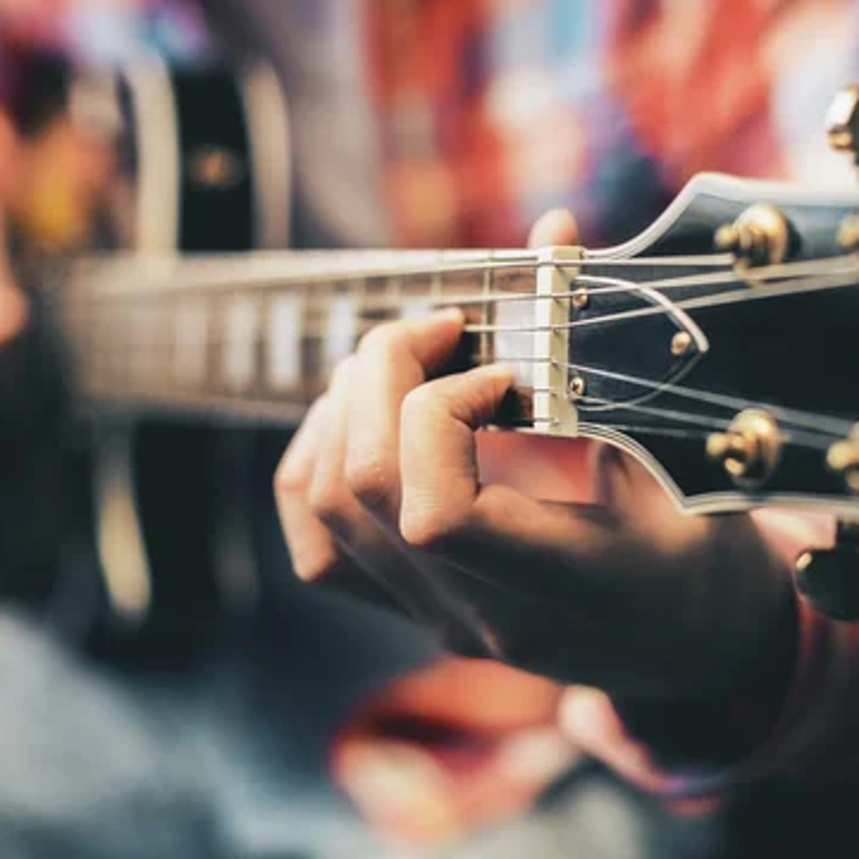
Measured from the camera, the guitar body seen at (184,461) is 86 centimeters away.
Relative to pixel (819,29), pixel (10,285) is further back by 31 centimeters.
Taking depth into account, the guitar neck seen at (263,323) and the guitar body seen at (184,461) are 25 centimeters apart.
In this photo, of the guitar neck seen at (263,323) and pixel (371,471), the one closer to the camera is pixel (371,471).
Seen from the camera, pixel (182,581) lies at a depth of 89 centimeters.
The distance of pixel (182,581) from pixel (819,29) is about 43 centimeters.
